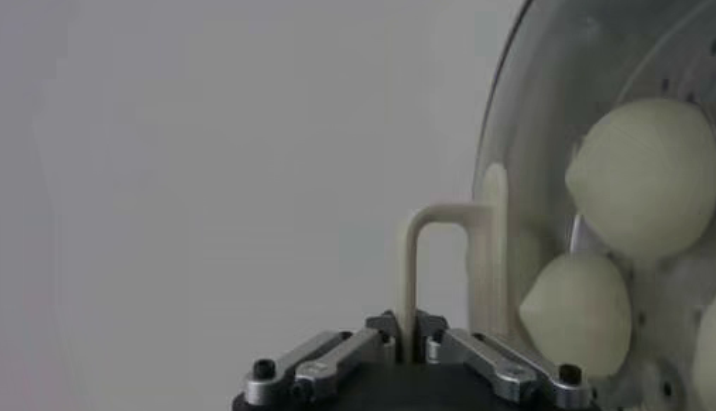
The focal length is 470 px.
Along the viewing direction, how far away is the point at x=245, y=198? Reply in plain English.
52.0 cm from the camera.
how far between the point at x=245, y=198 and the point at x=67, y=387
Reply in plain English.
roughly 27.8 cm
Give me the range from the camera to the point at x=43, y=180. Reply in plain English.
The camera is 51.7 cm from the point at x=43, y=180.
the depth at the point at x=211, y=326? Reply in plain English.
Depth: 51.4 cm.
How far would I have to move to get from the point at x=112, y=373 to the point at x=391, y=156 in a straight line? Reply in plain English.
It comes to 38.4 cm.
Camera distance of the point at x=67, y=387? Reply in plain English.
51.7 cm, roughly.
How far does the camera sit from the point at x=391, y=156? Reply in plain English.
That's 51.1 cm.
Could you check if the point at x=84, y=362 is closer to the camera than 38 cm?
nope
